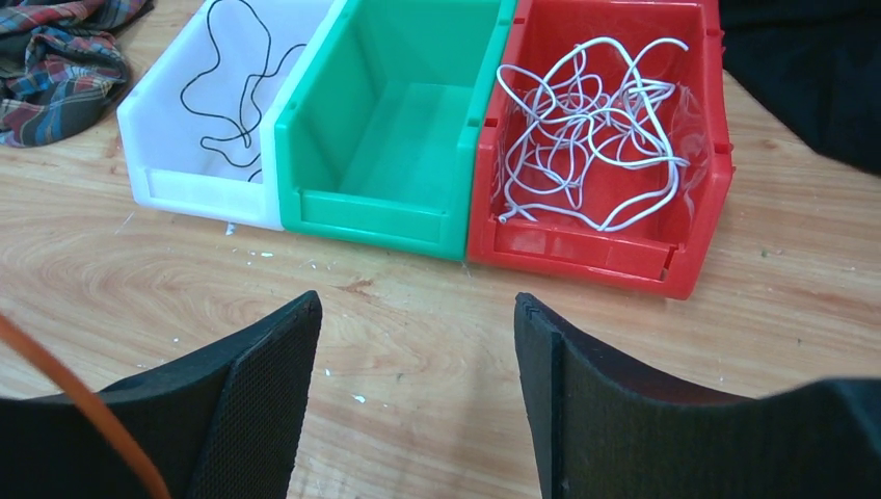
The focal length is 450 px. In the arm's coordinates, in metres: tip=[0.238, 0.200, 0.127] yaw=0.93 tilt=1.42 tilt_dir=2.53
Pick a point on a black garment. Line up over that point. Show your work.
Black garment: at (802, 44)
Going straight down, the gripper lands at: (455, 393)
Error right in the image ≈ 0.261 m
Error up in the image ≈ 0.237 m
Image right, in the arm's axes = (cos(yaw), sin(yaw)) = (cos(0.93), sin(0.93)) = (0.598, 0.802)
Image up, in the arm's axes = (-sin(yaw), cos(yaw)) = (-0.802, 0.598)
Move = error right × image right + error up × image up = 0.261 × (0.598, 0.802) + 0.237 × (-0.802, 0.598) = (-0.034, 0.351) m
Goal = tip + move = (0.238, 0.200) + (-0.034, 0.351) = (0.204, 0.551) m
Length of the move = √((-0.034)² + 0.351²) = 0.353 m
Already lined up (within 0.02 m)? 0.353 ≥ 0.02, so no
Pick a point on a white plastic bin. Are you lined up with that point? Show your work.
White plastic bin: at (185, 179)
Going straight down, the gripper lands at: (455, 393)
Error right in the image ≈ -0.175 m
Error up in the image ≈ 0.133 m
Image right, in the arm's axes = (cos(yaw), sin(yaw)) = (cos(0.93), sin(0.93)) = (0.598, 0.802)
Image up, in the arm's axes = (-sin(yaw), cos(yaw)) = (-0.802, 0.598)
Move = error right × image right + error up × image up = -0.175 × (0.598, 0.802) + 0.133 × (-0.802, 0.598) = (-0.211, -0.061) m
Goal = tip + move = (0.238, 0.200) + (-0.211, -0.061) = (0.027, 0.139) m
Length of the move = √((-0.211)² + (-0.061)²) = 0.220 m
Lined up (within 0.02 m)? 0.220 ≥ 0.02, so no
